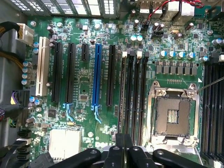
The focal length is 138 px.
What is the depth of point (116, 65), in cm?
21.1
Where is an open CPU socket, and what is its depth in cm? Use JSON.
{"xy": [173, 116], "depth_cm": 20.6}
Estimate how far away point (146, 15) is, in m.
0.203
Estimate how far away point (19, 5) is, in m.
0.189
